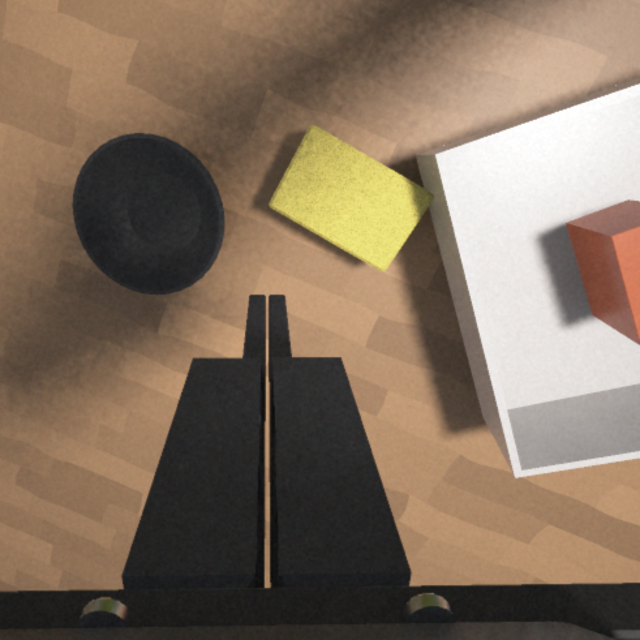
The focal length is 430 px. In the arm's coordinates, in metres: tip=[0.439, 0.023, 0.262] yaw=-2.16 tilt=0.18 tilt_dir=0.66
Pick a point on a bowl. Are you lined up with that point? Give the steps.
Bowl: pixel (149, 214)
Spot straight below the gripper: (306, 234)
Error right in the picture ≈ -0.119 m
Error up in the picture ≈ 0.013 m
Picture right, in the arm's axes = (cos(yaw), sin(yaw)) = (cos(-2.16), sin(-2.16)) = (-0.556, -0.831)
Picture up, in the arm's axes = (-sin(yaw), cos(yaw)) = (0.831, -0.556)
Move = error right × picture right + error up × picture up = -0.119 × (-0.556, -0.831) + 0.013 × (0.831, -0.556) = (0.077, 0.092) m
Goal = tip + move = (0.439, 0.023) + (0.077, 0.092) = (0.516, 0.115) m
Length of the move = √(0.077² + 0.092²) = 0.120 m
Lined up (within 0.02 m)? 0.120 ≥ 0.02, so no
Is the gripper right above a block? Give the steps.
Block: pixel (610, 265)
Spot straight below the gripper: (306, 234)
Error right in the picture ≈ 0.179 m
Error up in the picture ≈ -0.005 m
Picture right, in the arm's axes = (cos(yaw), sin(yaw)) = (cos(-2.16), sin(-2.16)) = (-0.556, -0.831)
Picture up, in the arm's axes = (-sin(yaw), cos(yaw)) = (0.831, -0.556)
Move = error right × picture right + error up × picture up = 0.179 × (-0.556, -0.831) + (-0.005) × (0.831, -0.556) = (-0.104, -0.146) m
Goal = tip + move = (0.439, 0.023) + (-0.104, -0.146) = (0.335, -0.123) m
Length of the move = √((-0.104)² + (-0.146)²) = 0.179 m
Lined up (within 0.02 m)? 0.179 ≥ 0.02, so no
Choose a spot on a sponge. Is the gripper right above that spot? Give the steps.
Sponge: pixel (349, 198)
Spot straight below the gripper: (306, 234)
Error right in the picture ≈ 0.030 m
Error up in the picture ≈ 0.029 m
Picture right, in the arm's axes = (cos(yaw), sin(yaw)) = (cos(-2.16), sin(-2.16)) = (-0.556, -0.831)
Picture up, in the arm's axes = (-sin(yaw), cos(yaw)) = (0.831, -0.556)
Move = error right × picture right + error up × picture up = 0.030 × (-0.556, -0.831) + 0.029 × (0.831, -0.556) = (0.007, -0.041) m
Goal = tip + move = (0.439, 0.023) + (0.007, -0.041) = (0.446, -0.018) m
Length of the move = √(0.007² + (-0.041)²) = 0.042 m
Lined up (within 0.02 m)? 0.042 ≥ 0.02, so no
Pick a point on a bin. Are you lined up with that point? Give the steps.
Bin: pixel (540, 278)
Spot straight below the gripper: (306, 234)
Error right in the picture ≈ 0.162 m
Error up in the picture ≈ -0.025 m
Picture right, in the arm's axes = (cos(yaw), sin(yaw)) = (cos(-2.16), sin(-2.16)) = (-0.556, -0.831)
Picture up, in the arm's axes = (-sin(yaw), cos(yaw)) = (0.831, -0.556)
Move = error right × picture right + error up × picture up = 0.162 × (-0.556, -0.831) + (-0.025) × (0.831, -0.556) = (-0.111, -0.121) m
Goal = tip + move = (0.439, 0.023) + (-0.111, -0.121) = (0.328, -0.098) m
Length of the move = √((-0.111)² + (-0.121)²) = 0.164 m
Lined up (within 0.02 m)? 0.164 ≥ 0.02, so no
